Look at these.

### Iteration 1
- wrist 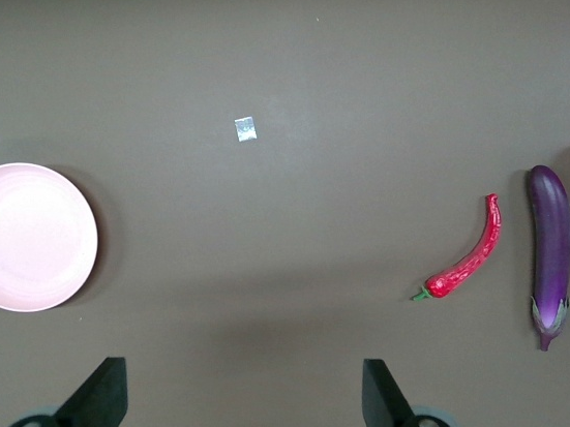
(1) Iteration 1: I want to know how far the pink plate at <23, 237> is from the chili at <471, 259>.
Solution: About 60.9cm
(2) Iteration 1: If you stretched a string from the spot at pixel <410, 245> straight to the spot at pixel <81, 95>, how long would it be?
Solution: About 49.1cm

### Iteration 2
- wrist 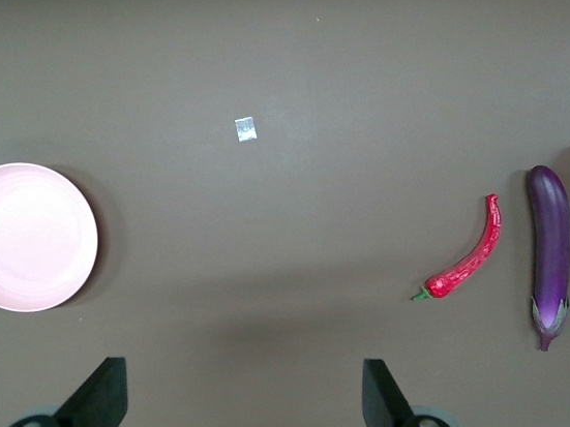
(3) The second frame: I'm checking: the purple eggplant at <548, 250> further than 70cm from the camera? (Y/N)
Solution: N
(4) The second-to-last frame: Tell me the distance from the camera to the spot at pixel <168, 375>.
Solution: About 55.8cm

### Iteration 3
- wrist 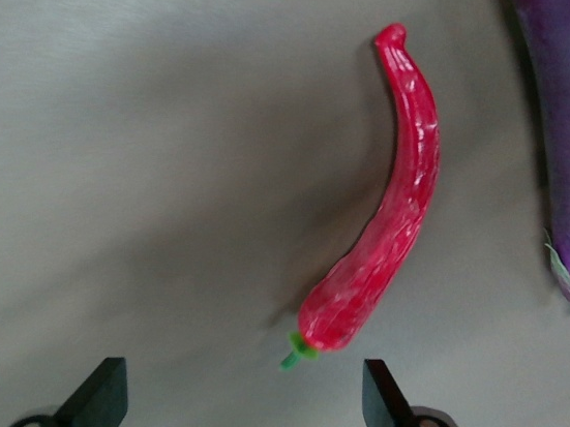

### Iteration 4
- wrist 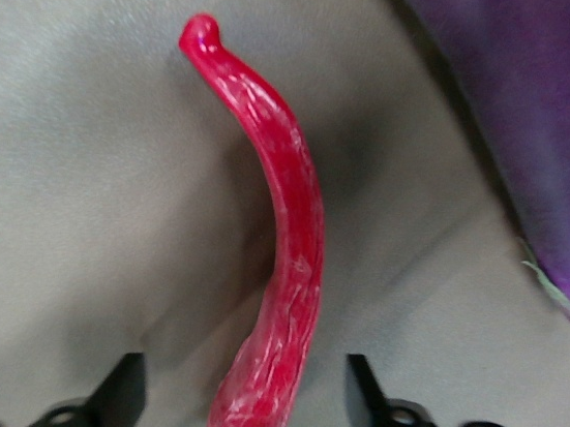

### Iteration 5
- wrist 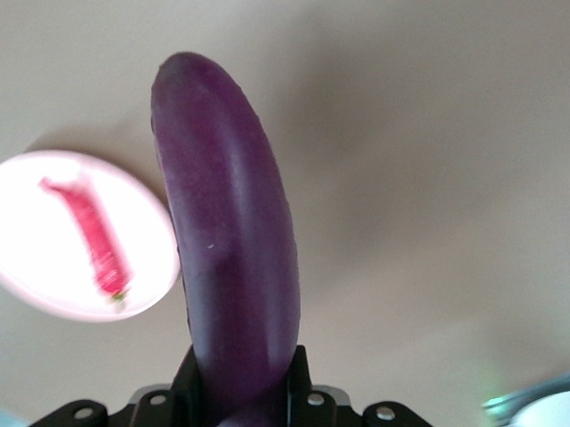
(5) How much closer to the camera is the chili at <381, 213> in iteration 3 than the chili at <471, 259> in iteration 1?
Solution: 33.9cm
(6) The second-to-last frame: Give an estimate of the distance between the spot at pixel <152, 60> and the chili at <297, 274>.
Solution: About 8.0cm
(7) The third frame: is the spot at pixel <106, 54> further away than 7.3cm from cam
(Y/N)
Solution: Y
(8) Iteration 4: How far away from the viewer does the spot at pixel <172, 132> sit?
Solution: About 12.8cm
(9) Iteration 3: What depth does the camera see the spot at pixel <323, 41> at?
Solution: About 17.0cm
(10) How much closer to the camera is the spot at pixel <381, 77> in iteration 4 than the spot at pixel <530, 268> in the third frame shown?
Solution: 10.8cm
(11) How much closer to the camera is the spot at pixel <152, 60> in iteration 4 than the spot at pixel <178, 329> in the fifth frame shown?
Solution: 36.9cm
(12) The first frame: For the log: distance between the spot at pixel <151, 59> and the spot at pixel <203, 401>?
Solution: About 47.9cm
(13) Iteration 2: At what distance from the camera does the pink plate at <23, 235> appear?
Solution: About 53.5cm
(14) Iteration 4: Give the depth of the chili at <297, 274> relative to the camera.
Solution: About 12.8cm
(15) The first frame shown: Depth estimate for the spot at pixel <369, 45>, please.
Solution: About 53.5cm
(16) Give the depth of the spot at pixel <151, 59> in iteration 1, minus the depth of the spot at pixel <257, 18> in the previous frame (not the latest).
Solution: 40.6cm
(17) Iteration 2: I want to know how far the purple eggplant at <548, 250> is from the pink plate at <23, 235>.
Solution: About 70.8cm
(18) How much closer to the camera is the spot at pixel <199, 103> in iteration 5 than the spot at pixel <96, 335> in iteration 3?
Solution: 9.4cm
